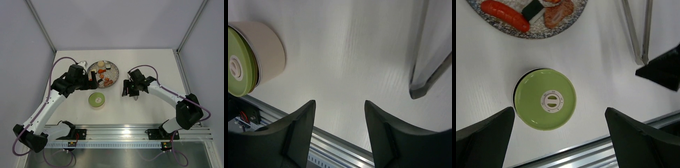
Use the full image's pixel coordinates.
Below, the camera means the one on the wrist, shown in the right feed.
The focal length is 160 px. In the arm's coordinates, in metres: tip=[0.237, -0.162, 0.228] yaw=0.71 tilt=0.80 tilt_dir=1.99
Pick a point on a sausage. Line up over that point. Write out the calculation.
Sausage: at (505, 15)
Spot straight below the gripper: (538, 92)
Gap right in the picture ≈ -0.056 m
Gap up in the picture ≈ 0.142 m
Picture right, in the arm's axes = (cos(yaw), sin(yaw)) = (cos(0.71), sin(0.71)) = (0.758, 0.652)
Picture up, in the arm's axes = (-sin(yaw), cos(yaw)) = (-0.652, 0.758)
Move = gap right * picture right + gap up * picture up = -0.056 * (0.758, 0.652) + 0.142 * (-0.652, 0.758) = (-0.135, 0.071) m
New position = tip + move = (0.237, -0.162) + (-0.135, 0.071) = (0.102, -0.091) m
Distance to move = sqrt((-0.135)^2 + 0.071^2) = 0.153 m
Lined up to begin with (within 0.02 m)? 0.153 >= 0.02, so no
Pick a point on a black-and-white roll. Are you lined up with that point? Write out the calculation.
Black-and-white roll: at (533, 11)
Spot straight below the gripper: (538, 92)
Gap right in the picture ≈ -0.006 m
Gap up in the picture ≈ 0.150 m
Picture right, in the arm's axes = (cos(yaw), sin(yaw)) = (cos(0.71), sin(0.71)) = (0.758, 0.652)
Picture up, in the arm's axes = (-sin(yaw), cos(yaw)) = (-0.652, 0.758)
Move = gap right * picture right + gap up * picture up = -0.006 * (0.758, 0.652) + 0.150 * (-0.652, 0.758) = (-0.102, 0.110) m
New position = tip + move = (0.237, -0.162) + (-0.102, 0.110) = (0.135, -0.052) m
Distance to move = sqrt((-0.102)^2 + 0.110^2) = 0.150 m
Lined up (within 0.02 m)? 0.150 >= 0.02, so no
